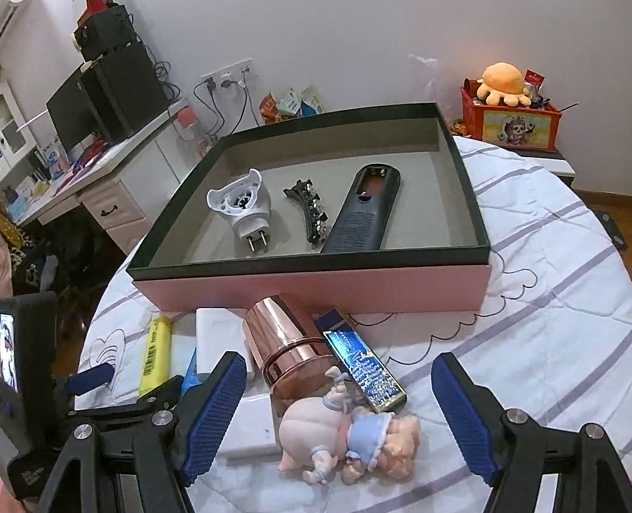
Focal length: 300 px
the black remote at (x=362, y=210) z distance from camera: 25 cm
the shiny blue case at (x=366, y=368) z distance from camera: 17 cm
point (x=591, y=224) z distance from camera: 19 cm
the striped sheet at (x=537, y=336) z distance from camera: 15 cm
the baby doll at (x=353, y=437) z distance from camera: 13 cm
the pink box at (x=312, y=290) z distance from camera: 20 cm
